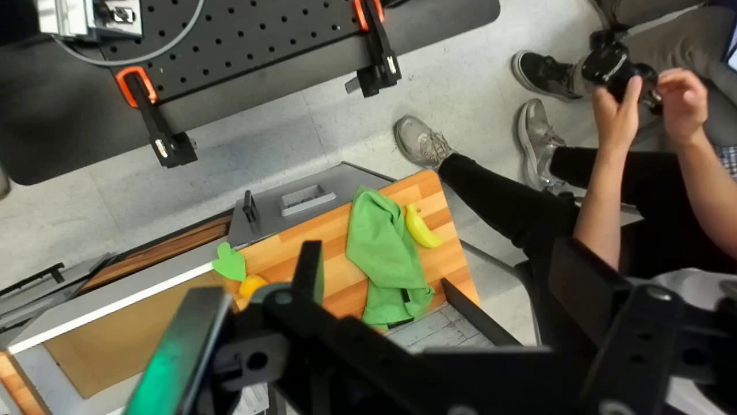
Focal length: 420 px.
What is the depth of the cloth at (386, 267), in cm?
74.8
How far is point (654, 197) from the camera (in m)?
0.828
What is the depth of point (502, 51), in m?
1.333
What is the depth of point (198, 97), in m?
0.497
